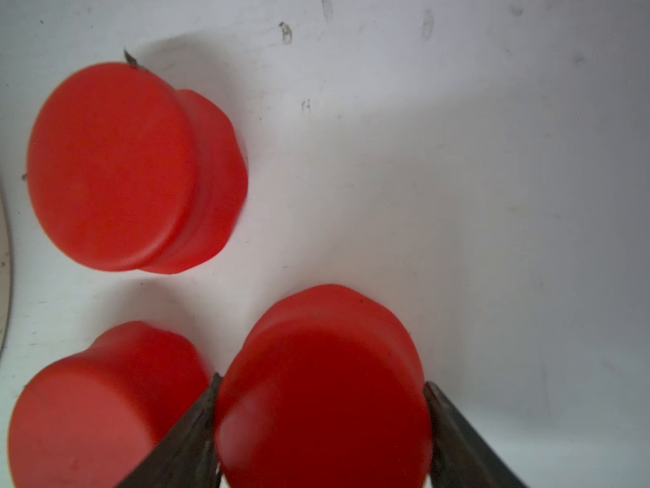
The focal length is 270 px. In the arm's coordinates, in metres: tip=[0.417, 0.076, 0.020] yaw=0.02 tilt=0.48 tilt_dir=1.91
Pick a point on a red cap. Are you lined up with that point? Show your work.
Red cap: pixel (137, 173)
Spot straight below the gripper: (324, 398)
Error right in the image ≈ -0.058 m
Error up in the image ≈ 0.071 m
Image right, in the arm's axes = (cos(yaw), sin(yaw)) = (cos(0.02), sin(0.02)) = (1.000, 0.020)
Image up, in the arm's axes = (-sin(yaw), cos(yaw)) = (-0.020, 1.000)
Move = error right * image right + error up * image up = -0.058 * (1.000, 0.020) + 0.071 * (-0.020, 1.000) = (-0.059, 0.070) m
Goal = tip + move = (0.417, 0.076) + (-0.059, 0.070) = (0.358, 0.146) m
Length of the move = sqrt((-0.059)^2 + 0.070^2) = 0.092 m
Lined up (within 0.02 m)? 0.092 >= 0.02, so no
